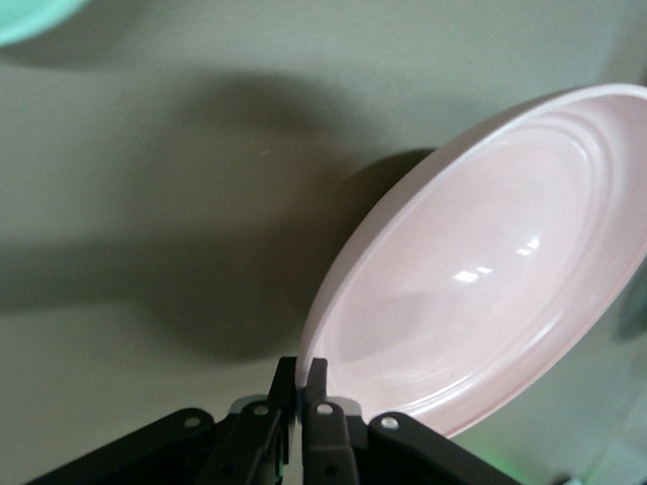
Q: Is the separation between the pink plate at [485, 263] and the camera under 5 inches? (yes/no)
A: no
Q: Can you tell how far point [324, 248] is from the camera? Give it in inches. Tell me briefly.
A: Roughly 10.8 inches.
Q: distance from camera to point [341, 282]? Give it in inches. Tell me briefly.
A: 4.9 inches from the camera.
Q: I'm wondering how far point [324, 248] is from the pink plate at [485, 263]. Give it in inches. Tell me briefly.
A: Looks like 4.5 inches.
Q: If I'm looking through this camera, how far away is point [437, 47]? Give it in inches. Tell me briefly.
A: Roughly 9.9 inches from the viewpoint.
